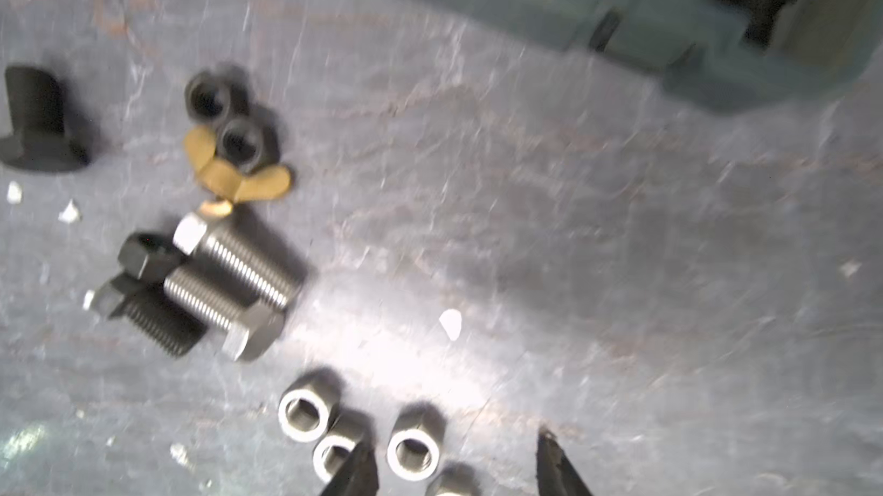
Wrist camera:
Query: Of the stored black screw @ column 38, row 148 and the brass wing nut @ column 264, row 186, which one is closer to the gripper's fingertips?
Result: brass wing nut
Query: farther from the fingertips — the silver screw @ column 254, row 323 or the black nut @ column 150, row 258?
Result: black nut
